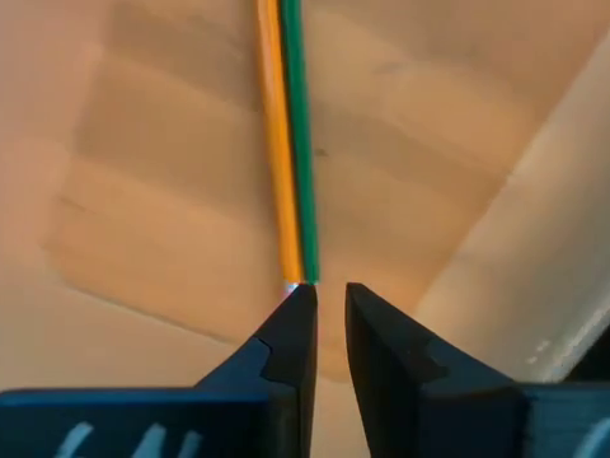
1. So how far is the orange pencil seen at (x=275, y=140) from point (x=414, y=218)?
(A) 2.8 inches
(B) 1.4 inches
(A)
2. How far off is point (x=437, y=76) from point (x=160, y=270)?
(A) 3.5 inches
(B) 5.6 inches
(B)
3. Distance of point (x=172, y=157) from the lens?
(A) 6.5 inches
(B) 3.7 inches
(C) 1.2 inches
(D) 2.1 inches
(A)
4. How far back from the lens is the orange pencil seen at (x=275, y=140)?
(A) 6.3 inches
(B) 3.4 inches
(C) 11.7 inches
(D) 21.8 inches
(A)
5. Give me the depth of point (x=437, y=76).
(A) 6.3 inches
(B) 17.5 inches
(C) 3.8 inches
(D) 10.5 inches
(A)
